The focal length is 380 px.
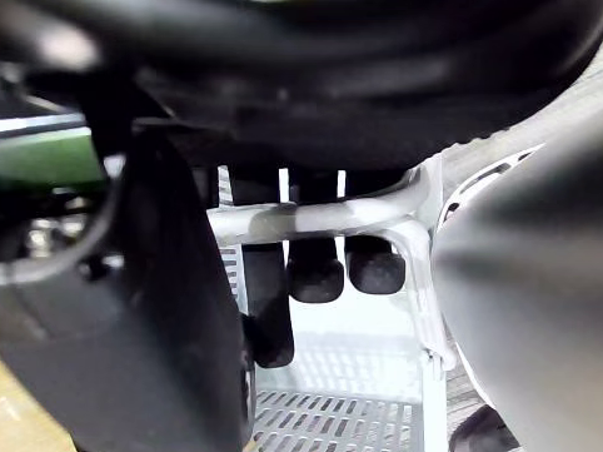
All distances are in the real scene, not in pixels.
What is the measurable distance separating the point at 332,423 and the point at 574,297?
0.928ft

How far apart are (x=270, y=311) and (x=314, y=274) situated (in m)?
0.020

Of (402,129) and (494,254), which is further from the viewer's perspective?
(494,254)

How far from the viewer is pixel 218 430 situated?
9.8 cm

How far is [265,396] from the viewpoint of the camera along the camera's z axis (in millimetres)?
394

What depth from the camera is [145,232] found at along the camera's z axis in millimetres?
60

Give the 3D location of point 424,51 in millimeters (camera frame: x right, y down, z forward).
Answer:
(16, -23, 49)

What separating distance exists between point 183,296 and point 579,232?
3.76 inches

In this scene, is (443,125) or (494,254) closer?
(443,125)

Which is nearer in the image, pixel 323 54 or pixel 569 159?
pixel 323 54

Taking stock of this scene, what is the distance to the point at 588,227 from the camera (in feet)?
0.296

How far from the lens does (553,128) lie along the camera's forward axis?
0.561 meters

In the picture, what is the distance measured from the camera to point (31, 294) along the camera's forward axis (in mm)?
53

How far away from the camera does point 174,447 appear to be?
0.095 metres

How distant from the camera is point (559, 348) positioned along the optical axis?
0.303 feet

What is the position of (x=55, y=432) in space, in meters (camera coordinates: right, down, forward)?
(-0.196, 0.165, 0.310)

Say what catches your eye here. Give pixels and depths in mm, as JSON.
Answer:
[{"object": "slatted basket", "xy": [342, 446], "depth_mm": 296}]

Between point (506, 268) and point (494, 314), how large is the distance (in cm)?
1.5
